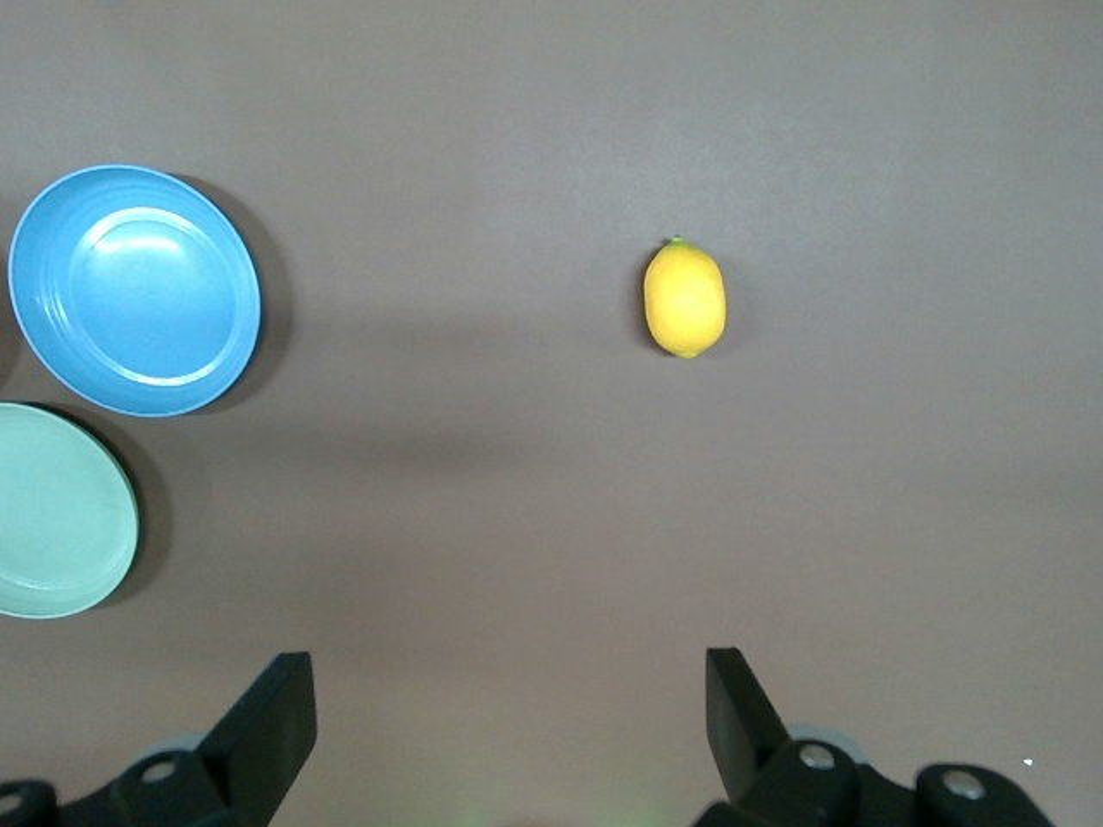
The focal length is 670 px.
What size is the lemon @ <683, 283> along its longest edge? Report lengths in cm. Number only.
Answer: 8.8
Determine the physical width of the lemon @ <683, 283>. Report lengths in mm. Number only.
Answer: 58
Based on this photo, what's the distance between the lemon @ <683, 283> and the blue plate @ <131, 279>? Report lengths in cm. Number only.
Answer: 44.4
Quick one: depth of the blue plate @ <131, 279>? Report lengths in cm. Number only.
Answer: 54.2
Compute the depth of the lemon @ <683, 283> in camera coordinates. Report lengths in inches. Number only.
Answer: 19.2
